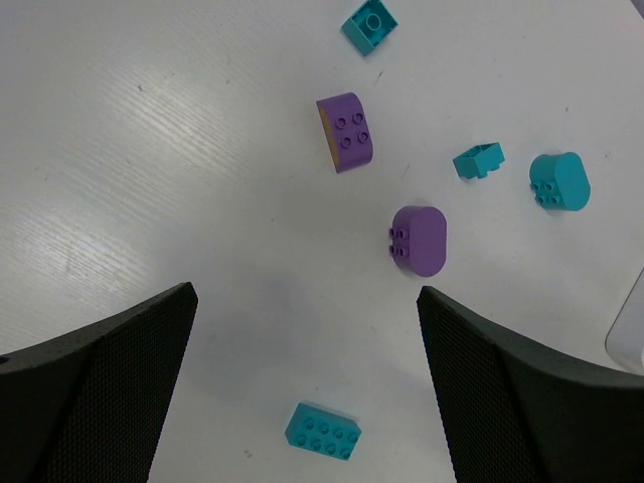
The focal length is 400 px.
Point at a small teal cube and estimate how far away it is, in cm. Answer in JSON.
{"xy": [369, 24], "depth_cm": 32.4}
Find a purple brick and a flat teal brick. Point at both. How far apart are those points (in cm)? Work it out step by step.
Purple brick: at (347, 132), depth ≈ 32.1 cm
Flat teal brick: at (322, 432), depth ≈ 34.9 cm
Offset in the image plane ≈ 25.9 cm
Depth offset = 34.9 − 32.1 = 2.8 cm
Distance = √(offset in the image plane² + depth offset²) = √(25.9² + 2.8²) = 26.1 cm
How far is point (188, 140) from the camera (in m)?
0.301
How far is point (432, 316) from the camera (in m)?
0.133
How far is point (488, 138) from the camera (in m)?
0.387
